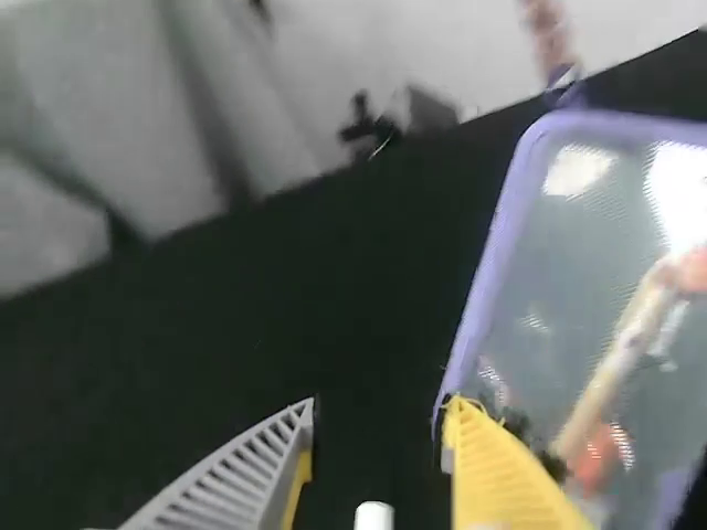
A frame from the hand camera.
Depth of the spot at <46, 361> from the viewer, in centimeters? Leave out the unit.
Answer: 40.3
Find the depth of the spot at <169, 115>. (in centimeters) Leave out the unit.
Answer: 62.1
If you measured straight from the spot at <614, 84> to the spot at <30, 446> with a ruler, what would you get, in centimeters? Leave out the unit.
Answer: 57.7
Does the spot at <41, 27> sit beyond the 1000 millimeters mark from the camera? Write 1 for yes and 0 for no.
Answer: 0
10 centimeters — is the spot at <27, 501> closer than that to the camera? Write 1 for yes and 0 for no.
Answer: 0
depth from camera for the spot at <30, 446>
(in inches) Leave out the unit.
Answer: 14.0
